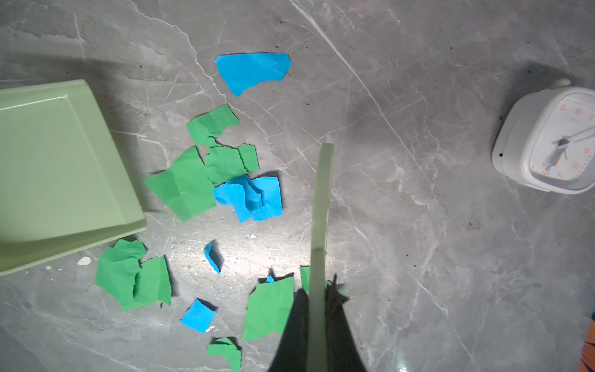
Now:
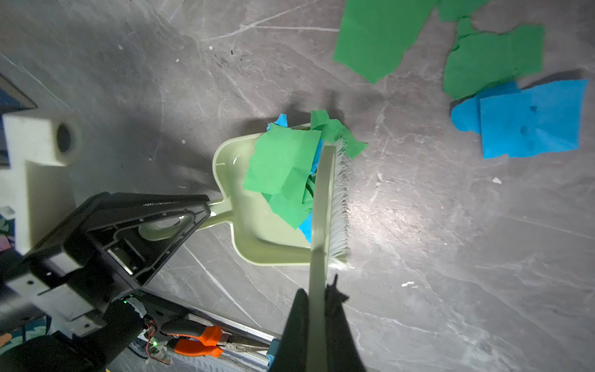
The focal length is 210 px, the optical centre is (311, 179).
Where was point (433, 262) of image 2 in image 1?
[225, 304]
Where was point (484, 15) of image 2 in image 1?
[222, 136]
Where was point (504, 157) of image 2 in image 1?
[253, 220]
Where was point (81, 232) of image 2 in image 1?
out of view
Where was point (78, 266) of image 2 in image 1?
out of view
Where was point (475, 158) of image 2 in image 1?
[236, 222]
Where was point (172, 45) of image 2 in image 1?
out of view
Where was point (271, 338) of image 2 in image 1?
out of view
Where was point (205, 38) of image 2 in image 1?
out of view
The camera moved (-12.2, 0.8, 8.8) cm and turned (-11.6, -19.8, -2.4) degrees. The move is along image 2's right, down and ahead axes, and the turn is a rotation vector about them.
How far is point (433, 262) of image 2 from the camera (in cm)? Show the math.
Same point in image 1: (225, 304)
Lens distortion: small, but non-square pixels can throw off triangulation
Estimated depth ~ 18.8 cm
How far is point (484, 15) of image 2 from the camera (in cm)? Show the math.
Same point in image 1: (222, 136)
Lens distortion: small, but non-square pixels can throw off triangulation
Estimated depth ~ 13.2 cm
